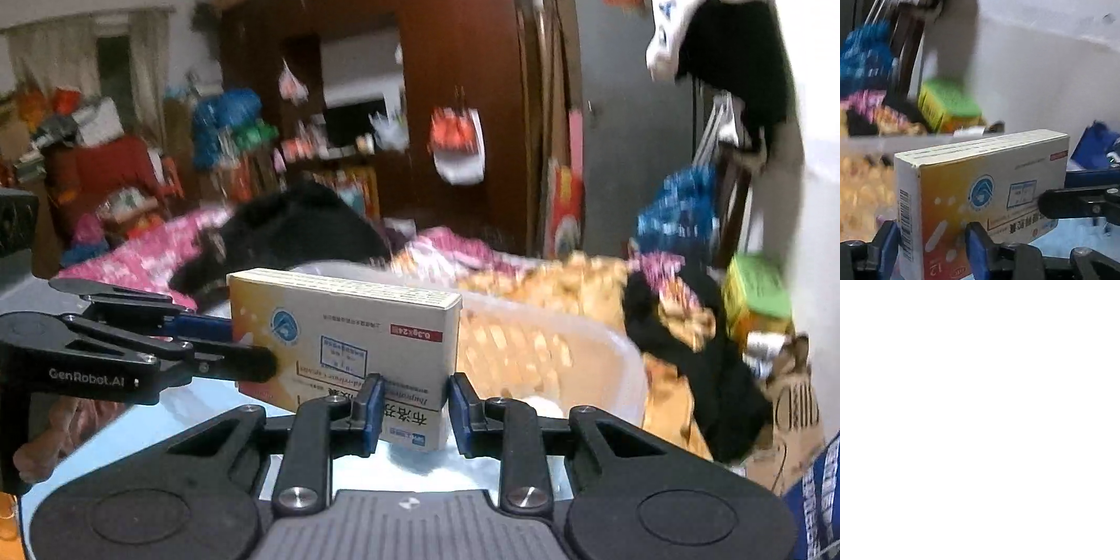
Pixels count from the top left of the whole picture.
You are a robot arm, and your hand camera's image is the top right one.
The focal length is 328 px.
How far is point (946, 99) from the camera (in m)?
1.208
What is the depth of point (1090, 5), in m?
0.772
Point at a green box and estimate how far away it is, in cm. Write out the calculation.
Location: (949, 102)
Endpoints: (919, 110), (972, 99)
Apparent span = sqrt((972 - 919)^2 + (110 - 99)^2) = 54 px
True span: about 21.2 cm
Depth = focal length * true span / apparent span = 328 * 21.2 / 54 = 128.8 cm
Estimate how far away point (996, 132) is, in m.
1.112
